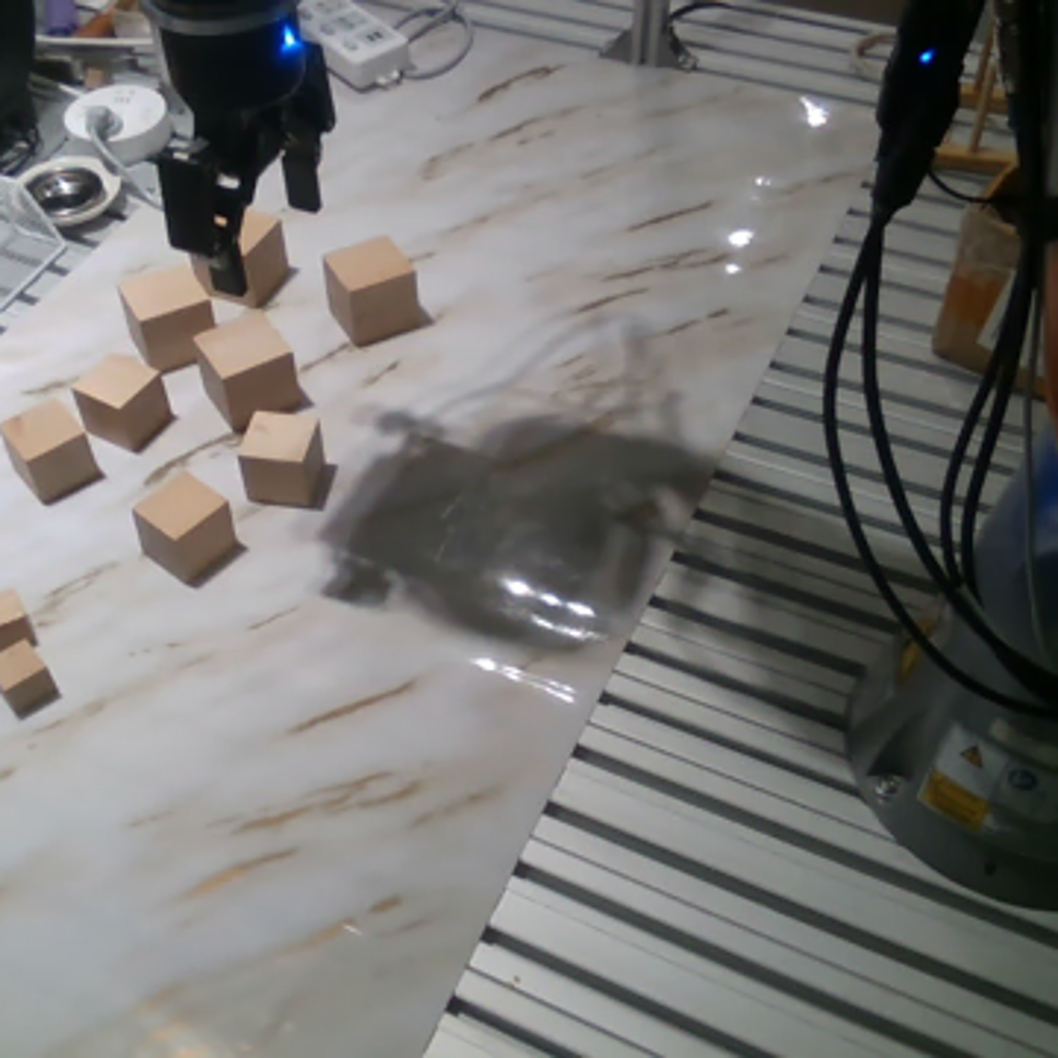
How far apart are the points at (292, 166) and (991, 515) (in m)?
0.46
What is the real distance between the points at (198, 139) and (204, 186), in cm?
2.9
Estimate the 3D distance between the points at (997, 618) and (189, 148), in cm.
49.1
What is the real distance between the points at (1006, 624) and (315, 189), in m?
0.48
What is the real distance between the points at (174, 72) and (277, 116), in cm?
6.7
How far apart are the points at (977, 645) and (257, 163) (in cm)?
47.1
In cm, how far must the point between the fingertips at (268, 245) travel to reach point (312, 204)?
4.4
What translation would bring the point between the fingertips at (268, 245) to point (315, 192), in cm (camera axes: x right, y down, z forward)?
2.8, -3.6, 1.1
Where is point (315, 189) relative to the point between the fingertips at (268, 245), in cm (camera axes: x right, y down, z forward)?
2.8, -3.7, 1.0
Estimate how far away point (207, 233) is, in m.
0.75
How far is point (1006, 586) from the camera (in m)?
0.68
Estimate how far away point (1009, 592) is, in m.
0.68
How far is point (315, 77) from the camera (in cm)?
80.7
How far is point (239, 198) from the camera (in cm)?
76.5
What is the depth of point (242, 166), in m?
0.76
